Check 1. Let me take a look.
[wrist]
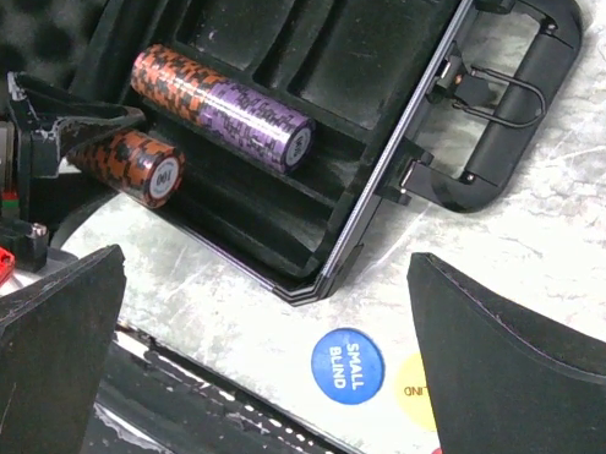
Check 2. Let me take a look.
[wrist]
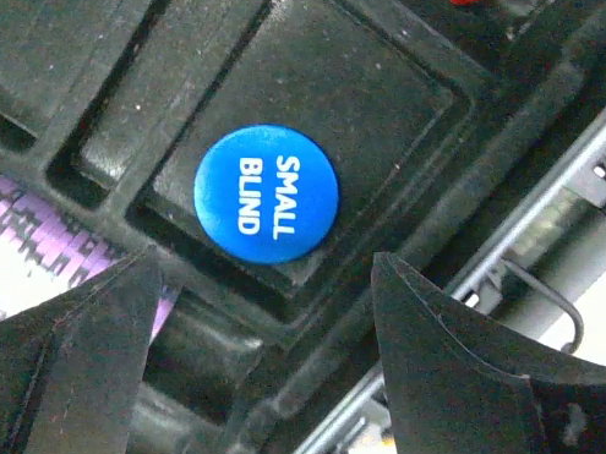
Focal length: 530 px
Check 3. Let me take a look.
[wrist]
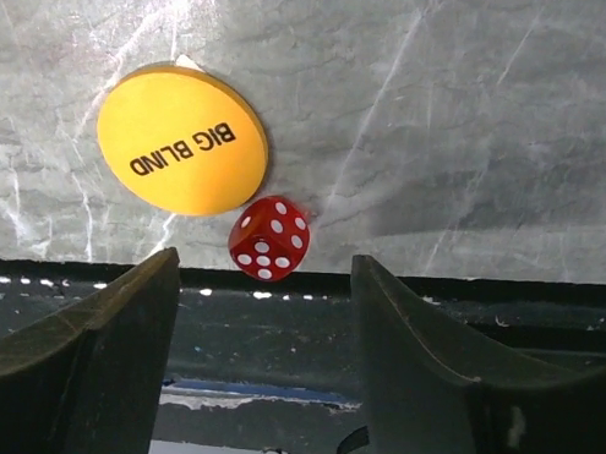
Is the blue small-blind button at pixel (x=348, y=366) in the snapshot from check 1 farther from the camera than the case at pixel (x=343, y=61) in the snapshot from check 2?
Yes.
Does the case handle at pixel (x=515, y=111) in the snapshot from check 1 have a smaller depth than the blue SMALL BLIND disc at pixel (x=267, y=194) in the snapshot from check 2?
No.
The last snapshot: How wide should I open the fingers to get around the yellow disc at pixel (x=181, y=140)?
Roughly 4.8 cm.
